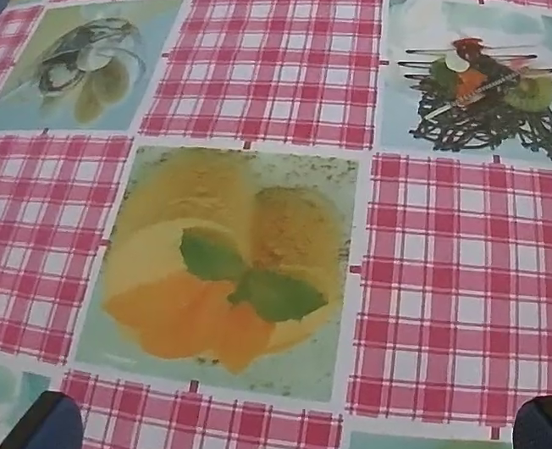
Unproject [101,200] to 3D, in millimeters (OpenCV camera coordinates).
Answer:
(-90, -13, 258)

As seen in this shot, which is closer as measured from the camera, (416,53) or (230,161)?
(230,161)

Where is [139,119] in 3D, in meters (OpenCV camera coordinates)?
(-0.077, -0.059, 0.281)

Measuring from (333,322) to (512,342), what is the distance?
0.255 feet

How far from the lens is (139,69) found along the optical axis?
0.300 metres

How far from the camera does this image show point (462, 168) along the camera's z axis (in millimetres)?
242

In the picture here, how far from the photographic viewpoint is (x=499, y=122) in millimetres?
253

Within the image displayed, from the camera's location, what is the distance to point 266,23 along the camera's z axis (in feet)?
1.004

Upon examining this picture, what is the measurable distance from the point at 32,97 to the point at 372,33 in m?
0.217

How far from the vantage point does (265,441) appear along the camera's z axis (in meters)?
0.193

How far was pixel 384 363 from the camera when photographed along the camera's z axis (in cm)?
20.4

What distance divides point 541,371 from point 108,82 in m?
0.282

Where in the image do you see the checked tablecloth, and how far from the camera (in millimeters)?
(268,69), 287 millimeters

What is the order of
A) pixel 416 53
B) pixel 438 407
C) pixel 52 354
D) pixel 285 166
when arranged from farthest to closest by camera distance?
pixel 416 53, pixel 285 166, pixel 52 354, pixel 438 407

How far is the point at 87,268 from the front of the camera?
24.1 centimetres

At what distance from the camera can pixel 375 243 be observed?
0.230m

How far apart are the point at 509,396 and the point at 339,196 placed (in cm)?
11.9

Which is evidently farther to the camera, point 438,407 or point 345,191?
point 345,191
